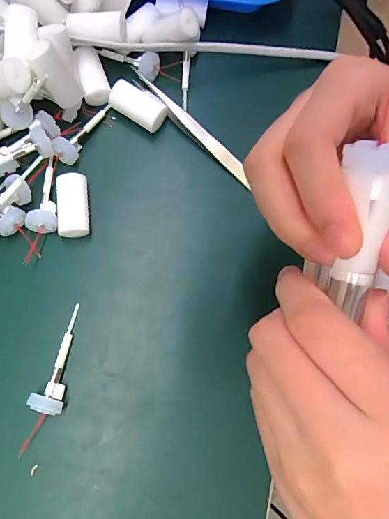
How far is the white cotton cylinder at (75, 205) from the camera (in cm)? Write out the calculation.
Endpoints: (71, 172), (74, 238)
True size: about 4.5 cm
Size in pixels = sqrt((74 - 71)^2 + (238 - 172)^2) = 66 px
Focal length: about 390 px
Depth = focal length * true size / size in pixels = 390 * 4.5 / 66 = 26.6 cm
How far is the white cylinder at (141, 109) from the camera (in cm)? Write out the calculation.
Endpoints: (111, 88), (163, 122)
True size: about 4.6 cm
Size in pixels = sqrt((163 - 111)^2 + (122 - 88)^2) = 62 px
Depth = focal length * true size / size in pixels = 390 * 4.6 / 62 = 28.9 cm
